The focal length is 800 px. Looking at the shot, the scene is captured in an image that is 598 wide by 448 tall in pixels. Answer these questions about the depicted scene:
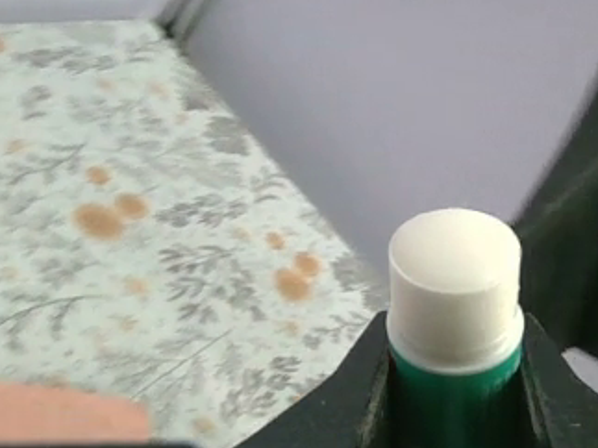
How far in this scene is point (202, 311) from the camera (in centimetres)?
70.0

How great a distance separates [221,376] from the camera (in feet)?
2.171

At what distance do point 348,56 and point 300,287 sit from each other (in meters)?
0.273

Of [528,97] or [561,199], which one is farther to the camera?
[528,97]

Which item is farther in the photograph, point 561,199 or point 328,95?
point 328,95

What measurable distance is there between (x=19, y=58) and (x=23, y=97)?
0.053 metres

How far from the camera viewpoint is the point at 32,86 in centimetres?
78.0

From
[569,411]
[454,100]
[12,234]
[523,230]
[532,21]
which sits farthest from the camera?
[454,100]

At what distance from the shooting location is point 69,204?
0.705 metres

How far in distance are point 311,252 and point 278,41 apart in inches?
10.40

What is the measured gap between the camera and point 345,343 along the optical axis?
76.3 cm

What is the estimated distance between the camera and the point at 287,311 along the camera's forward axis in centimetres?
75.3

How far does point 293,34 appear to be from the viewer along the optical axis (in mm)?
925

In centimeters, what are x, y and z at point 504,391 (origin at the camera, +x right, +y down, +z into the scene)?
(2.9, 2.4, 11.1)

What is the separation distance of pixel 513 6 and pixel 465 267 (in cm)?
73.5

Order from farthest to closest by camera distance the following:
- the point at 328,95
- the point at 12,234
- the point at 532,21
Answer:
1. the point at 328,95
2. the point at 532,21
3. the point at 12,234

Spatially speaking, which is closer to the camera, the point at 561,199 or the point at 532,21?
the point at 561,199

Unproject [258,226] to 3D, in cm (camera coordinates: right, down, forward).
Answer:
(-3.6, 0.3, 81.4)

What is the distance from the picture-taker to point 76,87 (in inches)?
31.90

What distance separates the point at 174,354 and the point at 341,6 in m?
0.433

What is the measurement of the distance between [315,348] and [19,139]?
0.306 metres

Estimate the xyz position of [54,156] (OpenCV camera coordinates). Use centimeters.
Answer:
(-20.1, -5.8, 73.4)

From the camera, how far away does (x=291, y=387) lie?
69.1 cm
